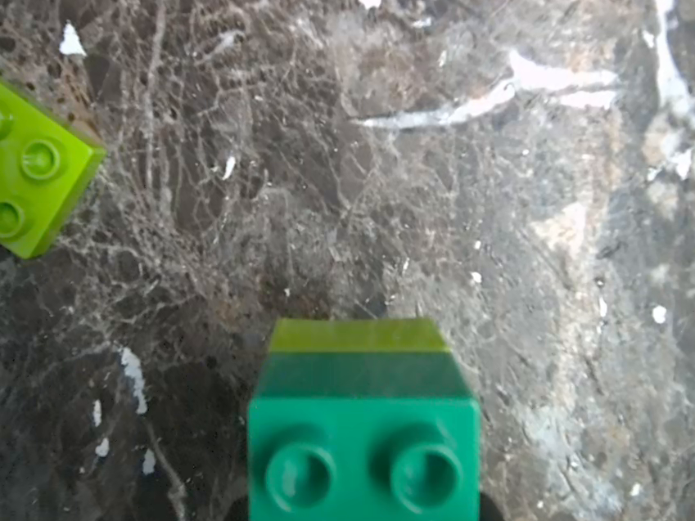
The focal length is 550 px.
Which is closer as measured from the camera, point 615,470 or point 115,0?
point 115,0

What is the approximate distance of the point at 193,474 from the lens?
16.0 centimetres

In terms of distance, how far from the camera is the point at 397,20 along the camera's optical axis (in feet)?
0.466

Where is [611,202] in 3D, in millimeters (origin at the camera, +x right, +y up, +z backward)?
(73, 16, -152)

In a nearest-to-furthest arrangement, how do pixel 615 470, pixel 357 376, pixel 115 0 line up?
1. pixel 357 376
2. pixel 115 0
3. pixel 615 470

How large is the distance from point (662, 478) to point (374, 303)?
97mm

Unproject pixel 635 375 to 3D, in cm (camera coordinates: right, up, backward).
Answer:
(8.2, -3.0, -16.0)

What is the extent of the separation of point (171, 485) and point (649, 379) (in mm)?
138

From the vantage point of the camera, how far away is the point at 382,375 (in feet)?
0.283

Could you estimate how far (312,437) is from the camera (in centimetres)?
7.8

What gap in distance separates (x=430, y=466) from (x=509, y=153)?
3.70 inches

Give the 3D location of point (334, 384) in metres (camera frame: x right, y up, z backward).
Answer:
(-0.002, -0.017, -0.084)

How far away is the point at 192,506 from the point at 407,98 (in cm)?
12.2

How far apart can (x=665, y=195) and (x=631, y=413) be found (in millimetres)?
59

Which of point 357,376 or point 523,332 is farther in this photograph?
point 523,332

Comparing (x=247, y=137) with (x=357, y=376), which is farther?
(x=247, y=137)

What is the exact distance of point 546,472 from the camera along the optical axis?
0.536 feet

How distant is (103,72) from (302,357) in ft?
0.318

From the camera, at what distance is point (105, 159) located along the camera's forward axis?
0.145m

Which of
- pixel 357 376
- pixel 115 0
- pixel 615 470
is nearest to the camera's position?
pixel 357 376

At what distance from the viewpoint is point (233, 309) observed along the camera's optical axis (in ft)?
0.502

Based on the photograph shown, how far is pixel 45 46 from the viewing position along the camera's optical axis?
140 millimetres

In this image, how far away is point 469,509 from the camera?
0.260 ft
